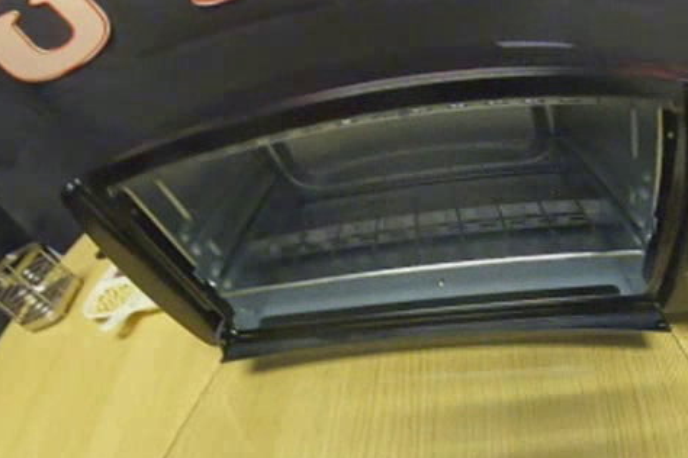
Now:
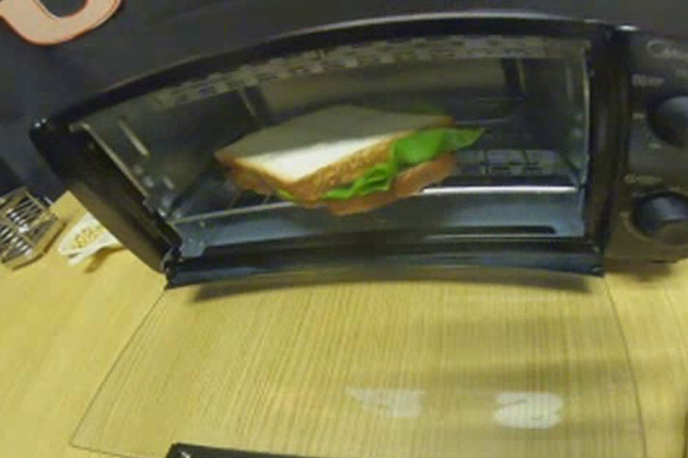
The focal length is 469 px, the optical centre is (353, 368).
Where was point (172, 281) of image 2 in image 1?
[227, 354]
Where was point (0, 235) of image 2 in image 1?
[17, 296]
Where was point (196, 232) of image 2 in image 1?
[249, 303]
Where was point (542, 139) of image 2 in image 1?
[588, 186]
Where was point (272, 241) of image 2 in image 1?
[332, 311]
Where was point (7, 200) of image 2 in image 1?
[19, 257]
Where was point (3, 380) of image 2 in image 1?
[45, 454]
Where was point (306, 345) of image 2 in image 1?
[385, 418]
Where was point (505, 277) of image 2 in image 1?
[571, 334]
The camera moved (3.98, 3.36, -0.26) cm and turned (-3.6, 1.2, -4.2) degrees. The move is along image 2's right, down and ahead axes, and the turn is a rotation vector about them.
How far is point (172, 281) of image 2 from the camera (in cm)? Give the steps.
Match in image 1: (227, 354)
Lens distortion: too large to triangulate
Depth ≈ 32.0 cm
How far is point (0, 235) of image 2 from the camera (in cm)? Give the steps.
Match in image 1: (17, 296)
Lens distortion: too large to triangulate
Depth ≈ 45.0 cm
